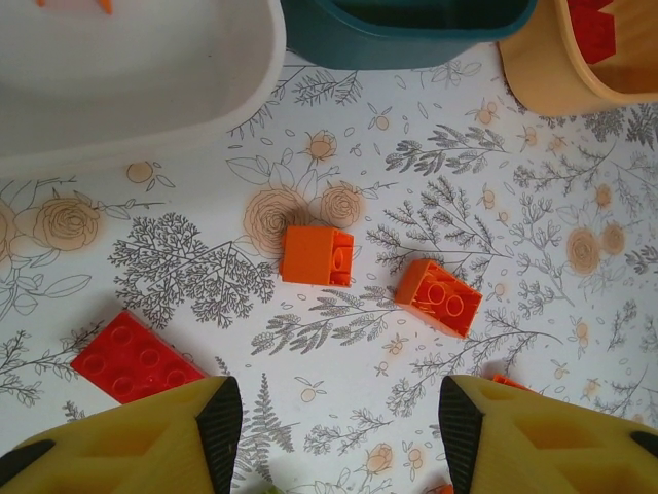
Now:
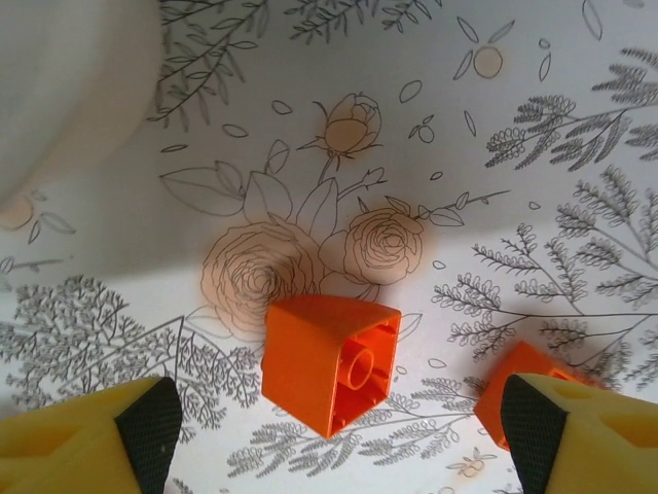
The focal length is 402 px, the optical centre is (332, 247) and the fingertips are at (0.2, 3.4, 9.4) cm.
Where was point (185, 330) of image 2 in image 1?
[232, 250]
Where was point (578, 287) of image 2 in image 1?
[436, 235]
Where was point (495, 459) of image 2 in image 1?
[408, 341]
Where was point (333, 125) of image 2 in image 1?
[314, 143]
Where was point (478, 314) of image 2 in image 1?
[390, 248]
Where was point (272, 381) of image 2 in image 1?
[289, 267]
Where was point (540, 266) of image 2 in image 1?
[416, 222]
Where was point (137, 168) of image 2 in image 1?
[214, 155]
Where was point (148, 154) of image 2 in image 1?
[221, 148]
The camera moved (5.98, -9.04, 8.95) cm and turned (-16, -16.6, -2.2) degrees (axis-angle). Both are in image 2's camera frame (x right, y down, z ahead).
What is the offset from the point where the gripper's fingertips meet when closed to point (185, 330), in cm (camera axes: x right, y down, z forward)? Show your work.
Match in image 1: (232, 250)
Lens distortion: small
Corrected for the turn = (232, 250) rotated by (16, 16.6, 2.2) degrees = (352, 134)
Disparity in y = 134 - 330 = -196 px
Pixels from centre = 134 - 247 = -113 px
Depth = (focal length · move down - pixels from centre · move ahead) / disparity = (402 · (-9.04) - (-113) · 8.95) / (-196) = (-3634.08 - (-1011.35)) / (-196) = -2622.73 / (-196) = 13.4 cm
Right of the camera = (x - centre x) · depth / focal length = (185 - 332) · 13.4 / 402 = -4.9 cm
Down from the camera = (y - centre y) · depth / focal length = (330 - 247) · 13.4 / 402 = 2.8 cm
From the fingertips = (right, down, depth) - fingertips = (-4.9, 2.8, 13.4) - (0.2, 3.4, 9.4) = (-5.1, -0.6, 4.0) cm
Between the fingers? no
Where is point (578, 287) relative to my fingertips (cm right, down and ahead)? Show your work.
Match in image 1: (436, 235)
Lens distortion: small
Corrected for the turn = (436, 235) rotated by (16, 16.6, 2.2) degrees = (588, 115)
Disparity in y = 115 - 287 = -172 px
Pixels from centre = 115 - 247 = -132 px
Depth = (focal length · move down - pixels from centre · move ahead) / disparity = (402 · (-9.04) - (-132) · 8.95) / (-172) = (-3634.08 - (-1181.4)) / (-172) = -2452.68 / (-172) = 14.3 cm
Right of the camera = (x - centre x) · depth / focal length = (578 - 332) · 14.3 / 402 = 8.8 cm
Down from the camera = (y - centre y) · depth / focal length = (287 - 247) · 14.3 / 402 = 1.4 cm
From the fingertips = (right, down, depth) - fingertips = (8.8, 1.4, 14.3) - (0.2, 3.4, 9.4) = (8.6, -2.0, 4.9) cm
Between the fingers? no
